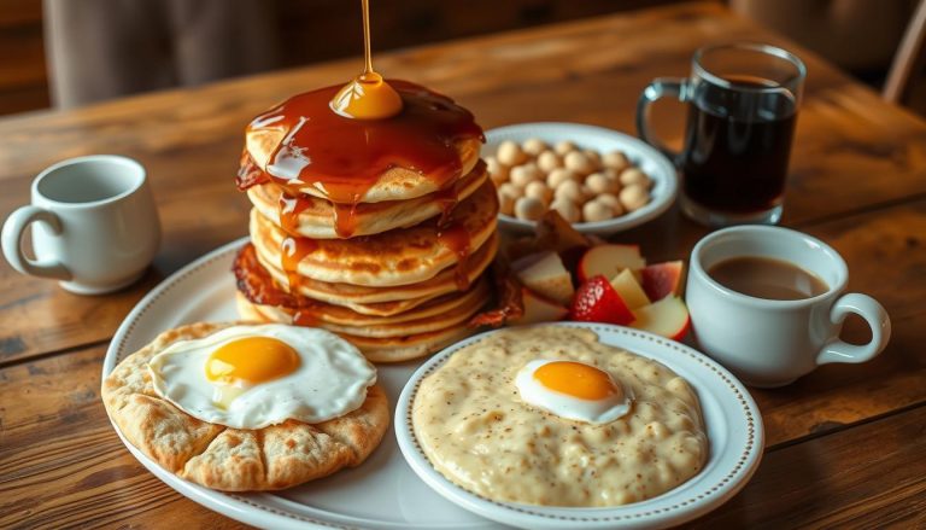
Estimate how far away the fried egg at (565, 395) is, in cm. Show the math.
Edge pixels: (514, 378), (631, 405)
Physical span ~ 5.8 cm
Apparent span = sqrt((631 - 514)**2 + (405 - 378)**2) = 120 px
Focal length ~ 1350 px
Distance from the camera = focal length * physical span / apparent span = 1350 * 5.8 / 120 = 65.2 cm
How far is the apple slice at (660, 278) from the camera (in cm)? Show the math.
Edge pixels: (641, 280), (683, 280)
Physical span ~ 2.4 cm
Apparent span = 683 - 641 = 42 px
Distance from the camera = focal length * physical span / apparent span = 1350 * 2.4 / 42 = 77.1 cm
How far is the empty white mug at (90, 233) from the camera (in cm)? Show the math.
Edge pixels: (0, 230), (160, 230)
Physical span ~ 9.3 cm
Apparent span = 160 - 0 = 160 px
Distance from the camera = focal length * physical span / apparent span = 1350 * 9.3 / 160 = 78.5 cm
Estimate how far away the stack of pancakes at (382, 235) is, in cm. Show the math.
Edge pixels: (371, 72), (373, 361)
Physical span ~ 15.1 cm
Apparent span = sqrt((373 - 371)**2 + (361 - 72)**2) = 289 px
Distance from the camera = focal length * physical span / apparent span = 1350 * 15.1 / 289 = 70.5 cm
